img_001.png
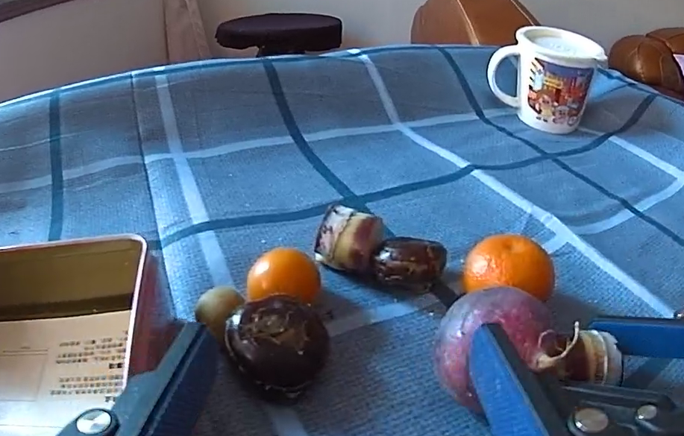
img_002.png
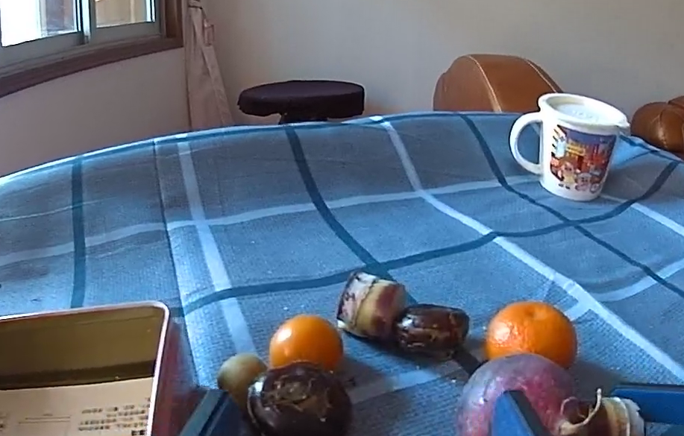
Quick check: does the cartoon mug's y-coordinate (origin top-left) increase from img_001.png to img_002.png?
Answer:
Yes
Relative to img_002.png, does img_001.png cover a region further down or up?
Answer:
Down
